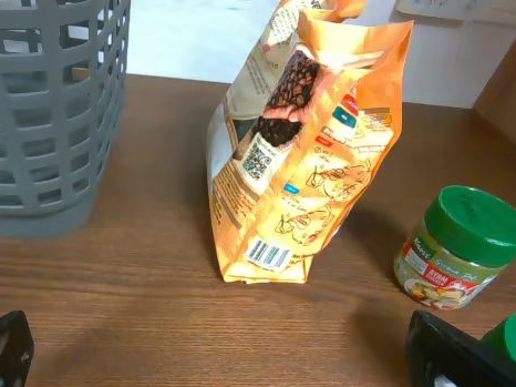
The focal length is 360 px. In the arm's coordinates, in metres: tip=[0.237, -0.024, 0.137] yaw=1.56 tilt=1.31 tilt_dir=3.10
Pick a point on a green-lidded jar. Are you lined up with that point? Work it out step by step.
Green-lidded jar: at (471, 236)
Where the gripper would land, going straight down: below the image
Gap right in the image: about 0.184 m
Gap up in the image: about 0.126 m
Image right, in the arm's axes = (cos(yaw), sin(yaw)) = (cos(1.56), sin(1.56)) = (0.011, 1.000)
Image up, in the arm's axes = (-sin(yaw), cos(yaw)) = (-1.000, 0.011)
Move = gap right * image right + gap up * image up = 0.184 * (0.011, 1.000) + 0.126 * (-1.000, 0.011) = (-0.124, 0.185) m
Goal = tip + move = (0.237, -0.024) + (-0.124, 0.185) = (0.113, 0.161) m
Distance to move = sqrt((-0.124)^2 + 0.185^2) = 0.223 m
Lined up (within 0.02 m)? 0.223 >= 0.02, so no
